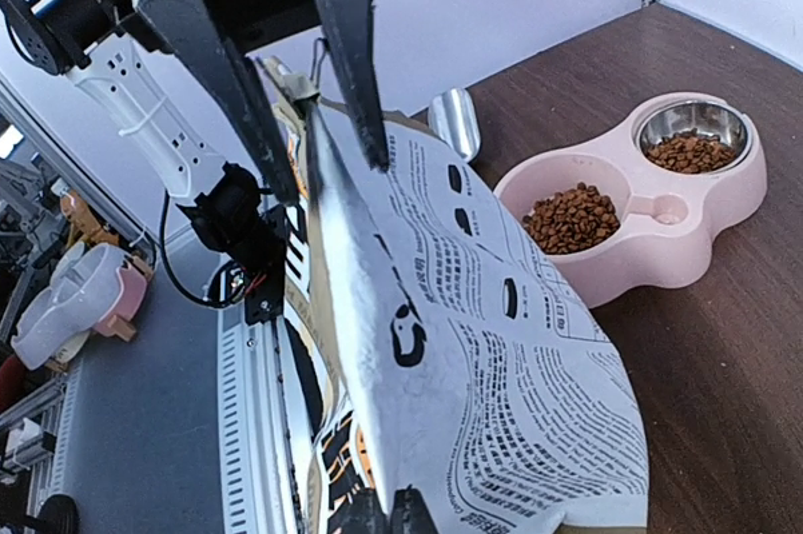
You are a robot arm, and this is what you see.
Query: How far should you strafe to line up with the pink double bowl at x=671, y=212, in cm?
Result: About 23.5 cm right.
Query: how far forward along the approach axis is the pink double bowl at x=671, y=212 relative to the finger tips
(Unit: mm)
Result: 249 mm along the approach axis.
